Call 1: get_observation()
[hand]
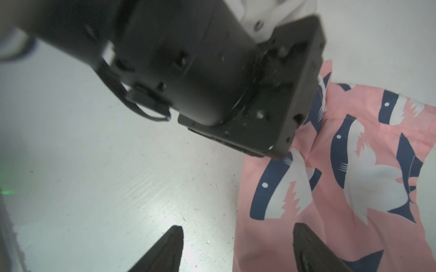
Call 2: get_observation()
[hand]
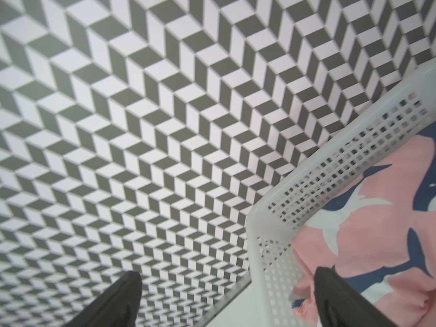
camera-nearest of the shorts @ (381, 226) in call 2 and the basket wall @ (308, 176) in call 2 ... shorts
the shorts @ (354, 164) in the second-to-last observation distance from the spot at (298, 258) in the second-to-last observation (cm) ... 13.7
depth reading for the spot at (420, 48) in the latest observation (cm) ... 27.0
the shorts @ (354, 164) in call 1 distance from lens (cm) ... 16.6
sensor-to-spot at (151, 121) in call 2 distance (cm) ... 22.8
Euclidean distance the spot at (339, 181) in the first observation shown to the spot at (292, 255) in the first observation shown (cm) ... 9.6
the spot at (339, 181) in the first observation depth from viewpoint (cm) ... 16.6
